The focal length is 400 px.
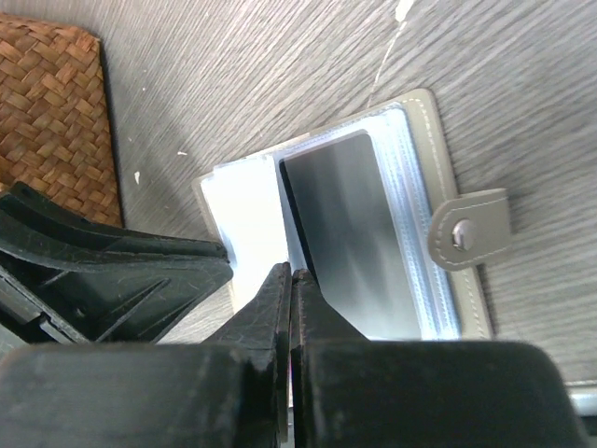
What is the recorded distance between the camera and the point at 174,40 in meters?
0.227

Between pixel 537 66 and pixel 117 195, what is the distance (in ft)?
0.952

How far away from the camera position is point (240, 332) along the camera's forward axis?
0.281ft

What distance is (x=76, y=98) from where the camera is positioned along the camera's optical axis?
0.880ft

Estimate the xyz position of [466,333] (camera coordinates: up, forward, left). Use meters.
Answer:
(-0.045, 0.164, -0.069)

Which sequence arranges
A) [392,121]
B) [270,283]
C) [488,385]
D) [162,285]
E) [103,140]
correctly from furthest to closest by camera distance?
1. [103,140]
2. [162,285]
3. [392,121]
4. [270,283]
5. [488,385]

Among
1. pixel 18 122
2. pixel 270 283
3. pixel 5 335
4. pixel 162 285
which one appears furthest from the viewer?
pixel 18 122

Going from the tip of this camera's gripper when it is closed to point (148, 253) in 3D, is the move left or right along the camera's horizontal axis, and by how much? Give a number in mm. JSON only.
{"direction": "left", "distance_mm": 83}

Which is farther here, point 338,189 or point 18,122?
point 18,122

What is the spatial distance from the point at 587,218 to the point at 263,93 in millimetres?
143

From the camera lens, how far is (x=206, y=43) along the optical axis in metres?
0.212

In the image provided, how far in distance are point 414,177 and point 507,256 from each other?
1.74 inches

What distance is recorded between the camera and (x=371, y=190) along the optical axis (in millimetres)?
170

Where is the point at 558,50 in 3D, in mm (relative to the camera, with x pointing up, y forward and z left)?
(51, 119, -77)

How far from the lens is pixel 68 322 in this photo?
19.0 centimetres

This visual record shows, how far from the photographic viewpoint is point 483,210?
128 mm

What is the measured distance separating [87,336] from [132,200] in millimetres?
140

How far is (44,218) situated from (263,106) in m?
0.128

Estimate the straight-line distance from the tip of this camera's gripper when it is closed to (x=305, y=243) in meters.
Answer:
0.053

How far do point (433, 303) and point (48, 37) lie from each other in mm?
270

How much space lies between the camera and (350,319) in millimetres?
197

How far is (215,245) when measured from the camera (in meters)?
0.241

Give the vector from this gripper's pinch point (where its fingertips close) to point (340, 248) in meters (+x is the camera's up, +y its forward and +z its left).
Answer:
(0.008, 0.040, -0.022)

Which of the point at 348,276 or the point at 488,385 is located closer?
the point at 488,385

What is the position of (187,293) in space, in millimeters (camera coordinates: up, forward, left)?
(-39, 225, 62)

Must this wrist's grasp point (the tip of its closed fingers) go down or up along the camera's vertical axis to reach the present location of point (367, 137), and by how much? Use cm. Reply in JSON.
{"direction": "up", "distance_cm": 5.5}
